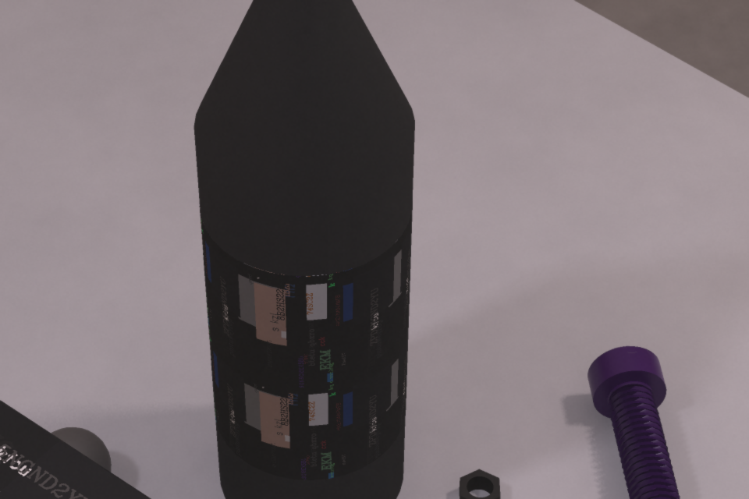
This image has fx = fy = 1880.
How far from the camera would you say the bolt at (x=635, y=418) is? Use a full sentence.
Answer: By my estimate, the bolt at (x=635, y=418) is 30.1in from the camera.
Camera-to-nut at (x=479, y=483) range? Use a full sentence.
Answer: The estimated depth of the nut at (x=479, y=483) from the camera is 30.1in.
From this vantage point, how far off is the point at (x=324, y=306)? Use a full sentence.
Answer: The point at (x=324, y=306) sits 25.7in from the camera.
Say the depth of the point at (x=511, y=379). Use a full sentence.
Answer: The estimated depth of the point at (x=511, y=379) from the camera is 31.9in.
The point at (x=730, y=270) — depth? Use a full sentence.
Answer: The depth of the point at (x=730, y=270) is 33.9in.
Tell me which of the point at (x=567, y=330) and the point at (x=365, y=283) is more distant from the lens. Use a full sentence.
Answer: Looking at the point at (x=567, y=330) and the point at (x=365, y=283), the one further back is the point at (x=567, y=330).
